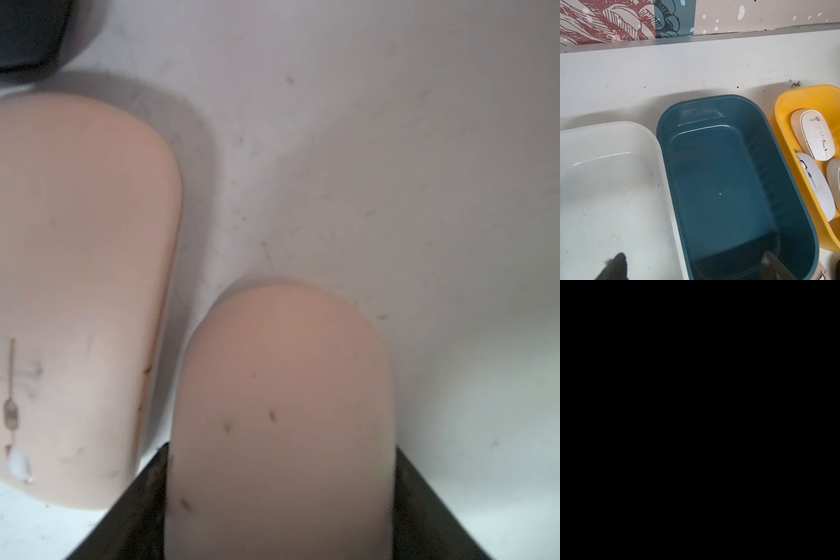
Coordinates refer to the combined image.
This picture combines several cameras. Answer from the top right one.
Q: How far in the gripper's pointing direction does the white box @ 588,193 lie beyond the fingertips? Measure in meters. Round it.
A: 0.15
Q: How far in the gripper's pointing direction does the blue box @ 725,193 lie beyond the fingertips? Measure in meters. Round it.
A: 0.17
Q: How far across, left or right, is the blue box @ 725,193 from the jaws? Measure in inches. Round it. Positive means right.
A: +2
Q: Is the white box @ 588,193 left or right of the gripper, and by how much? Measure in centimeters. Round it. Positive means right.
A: -15
